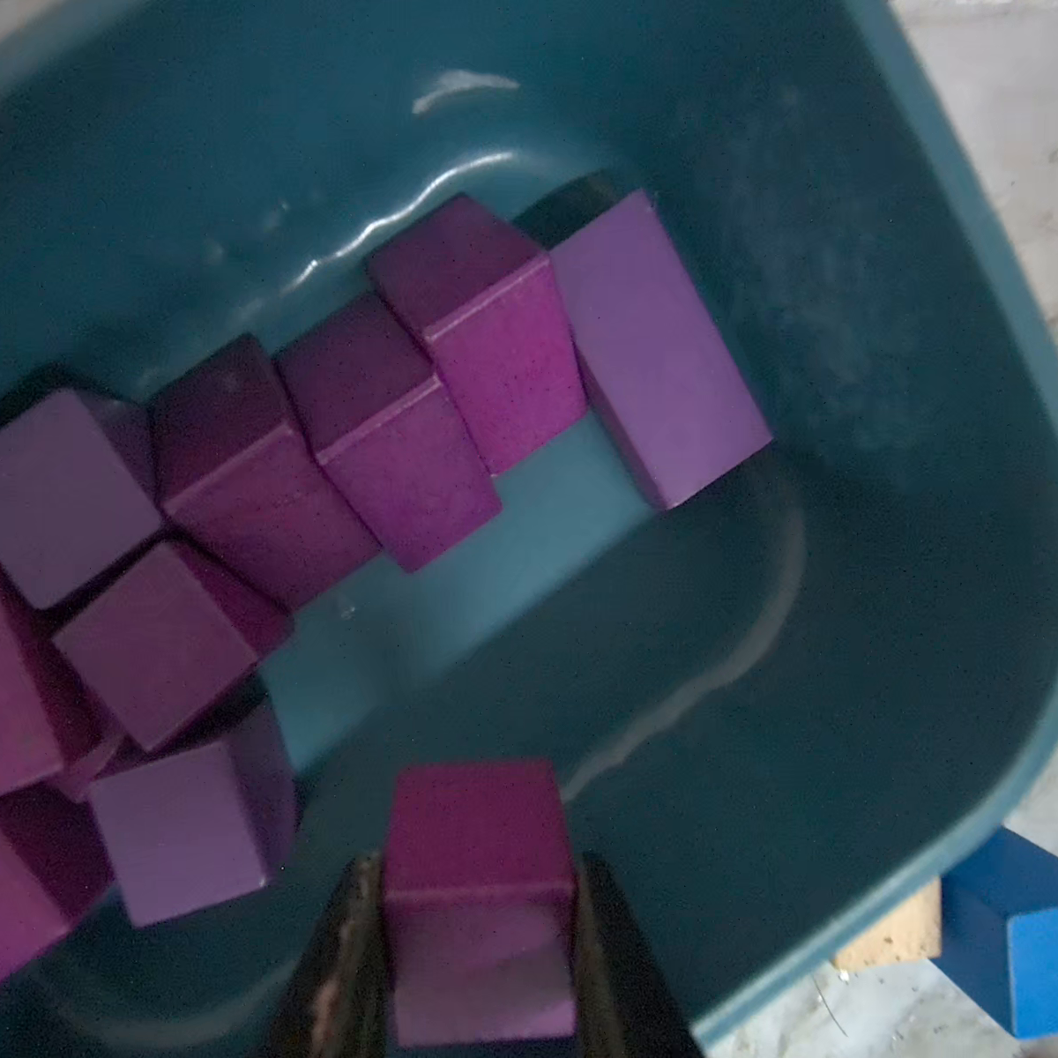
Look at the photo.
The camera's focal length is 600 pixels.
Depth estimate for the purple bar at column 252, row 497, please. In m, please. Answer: 0.119
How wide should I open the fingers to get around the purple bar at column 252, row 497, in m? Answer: 0.028
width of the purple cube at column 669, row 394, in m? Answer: 0.029
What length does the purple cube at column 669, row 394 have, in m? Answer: 0.058
